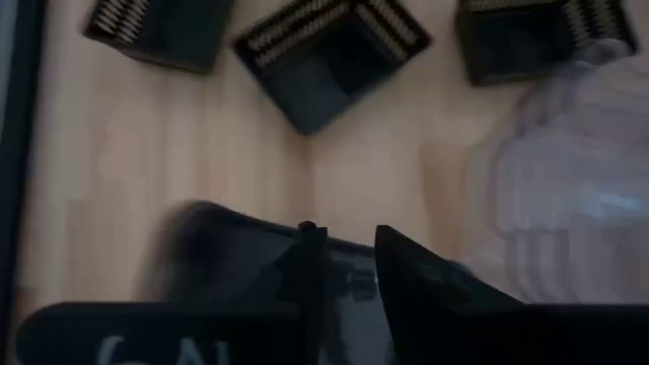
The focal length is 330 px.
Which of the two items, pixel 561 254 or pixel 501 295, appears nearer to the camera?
pixel 501 295

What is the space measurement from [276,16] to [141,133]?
0.569 ft

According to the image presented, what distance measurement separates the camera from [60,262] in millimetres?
295

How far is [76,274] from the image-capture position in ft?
0.966

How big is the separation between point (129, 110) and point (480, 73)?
362 millimetres

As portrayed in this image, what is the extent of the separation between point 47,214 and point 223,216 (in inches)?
6.40

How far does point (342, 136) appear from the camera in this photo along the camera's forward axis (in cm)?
33.5

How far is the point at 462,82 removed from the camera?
1.163 ft

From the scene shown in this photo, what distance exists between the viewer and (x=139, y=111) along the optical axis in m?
0.327

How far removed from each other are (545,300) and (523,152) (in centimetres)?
14.9

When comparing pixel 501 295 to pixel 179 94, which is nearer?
pixel 501 295

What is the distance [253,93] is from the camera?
13.33 inches

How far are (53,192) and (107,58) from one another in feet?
0.475

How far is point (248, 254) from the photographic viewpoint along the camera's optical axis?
0.306 m

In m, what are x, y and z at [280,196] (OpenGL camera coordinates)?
(-0.045, -0.010, -0.320)

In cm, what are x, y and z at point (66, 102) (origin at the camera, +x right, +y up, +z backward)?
(-26.0, 8.3, -32.4)

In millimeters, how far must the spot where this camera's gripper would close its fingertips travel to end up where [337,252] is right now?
202

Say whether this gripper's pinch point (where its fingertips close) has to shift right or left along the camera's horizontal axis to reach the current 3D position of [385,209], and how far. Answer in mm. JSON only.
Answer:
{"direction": "right", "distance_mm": 48}

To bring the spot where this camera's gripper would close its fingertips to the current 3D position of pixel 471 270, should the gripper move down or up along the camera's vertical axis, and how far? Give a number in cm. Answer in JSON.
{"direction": "down", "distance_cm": 6.2}

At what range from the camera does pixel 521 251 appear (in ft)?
1.058

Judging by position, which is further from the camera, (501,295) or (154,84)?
(154,84)

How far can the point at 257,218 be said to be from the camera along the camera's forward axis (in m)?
0.314

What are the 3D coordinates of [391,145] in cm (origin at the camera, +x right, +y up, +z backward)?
(6.7, 4.1, -33.7)

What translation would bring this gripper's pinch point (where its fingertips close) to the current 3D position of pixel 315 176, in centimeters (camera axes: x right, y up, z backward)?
(-2.1, 2.8, -21.6)

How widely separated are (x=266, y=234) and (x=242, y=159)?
0.078 m
